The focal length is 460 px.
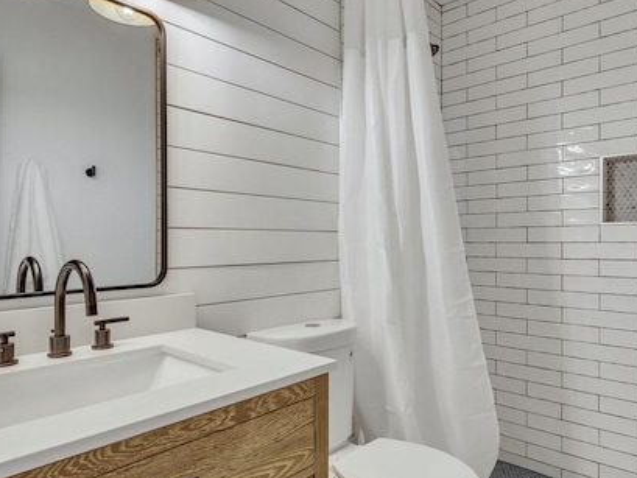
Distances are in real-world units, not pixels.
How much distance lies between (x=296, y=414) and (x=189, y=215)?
2.55ft

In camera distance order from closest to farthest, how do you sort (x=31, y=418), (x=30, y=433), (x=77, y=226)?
(x=30, y=433) → (x=31, y=418) → (x=77, y=226)

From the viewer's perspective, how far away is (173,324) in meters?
1.40

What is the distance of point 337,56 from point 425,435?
1.69 metres

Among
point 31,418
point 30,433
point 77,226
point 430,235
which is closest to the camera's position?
point 30,433

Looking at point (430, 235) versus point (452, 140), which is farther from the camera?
point (452, 140)

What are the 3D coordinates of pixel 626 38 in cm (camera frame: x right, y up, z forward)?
(140, 91, 216)

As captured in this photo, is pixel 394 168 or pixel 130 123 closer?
pixel 130 123

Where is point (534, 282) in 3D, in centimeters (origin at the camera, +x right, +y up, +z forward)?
(111, -23, 242)

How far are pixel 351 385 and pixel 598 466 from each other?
1370 mm

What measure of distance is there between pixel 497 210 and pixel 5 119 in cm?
225

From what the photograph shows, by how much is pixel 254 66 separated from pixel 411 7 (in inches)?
27.7

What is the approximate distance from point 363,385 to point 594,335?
1.17m

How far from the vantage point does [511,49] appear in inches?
98.6

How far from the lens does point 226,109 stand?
5.34 feet

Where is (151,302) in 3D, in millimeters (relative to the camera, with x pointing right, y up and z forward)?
(-495, -190, 1353)

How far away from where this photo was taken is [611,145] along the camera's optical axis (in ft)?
7.21

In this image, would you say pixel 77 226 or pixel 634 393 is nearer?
pixel 77 226

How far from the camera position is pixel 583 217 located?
2.26 meters

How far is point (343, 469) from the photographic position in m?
1.39

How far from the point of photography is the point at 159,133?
1427 millimetres

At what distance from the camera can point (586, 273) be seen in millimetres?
2259

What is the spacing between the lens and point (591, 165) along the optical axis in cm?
225
